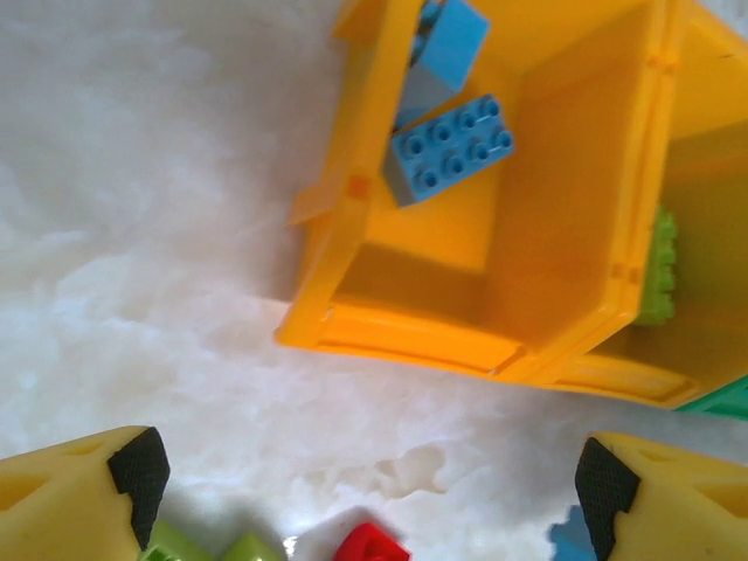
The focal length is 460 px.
The along-axis distance from the fingertips to the blue lego at [452, 146] works out to 0.154 metres.
